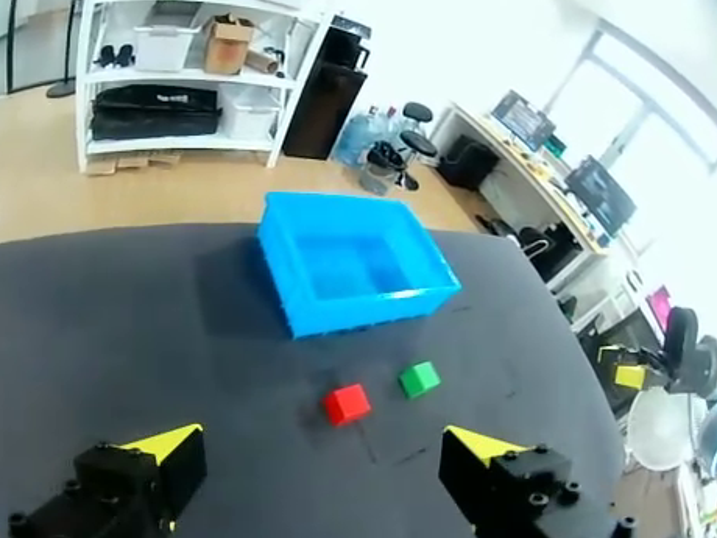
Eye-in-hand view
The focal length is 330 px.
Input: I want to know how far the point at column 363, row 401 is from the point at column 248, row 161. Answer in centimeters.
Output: Roughly 180.5 cm.
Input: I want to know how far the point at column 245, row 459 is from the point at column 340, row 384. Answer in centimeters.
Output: Roughly 13.0 cm.
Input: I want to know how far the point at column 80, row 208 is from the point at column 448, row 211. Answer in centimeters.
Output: Roughly 242.7 cm.
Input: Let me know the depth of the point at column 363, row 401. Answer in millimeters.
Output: Roughly 300 mm.
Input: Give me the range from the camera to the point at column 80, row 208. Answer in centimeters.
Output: Roughly 108.7 cm.
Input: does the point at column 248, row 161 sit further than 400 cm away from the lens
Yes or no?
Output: No.
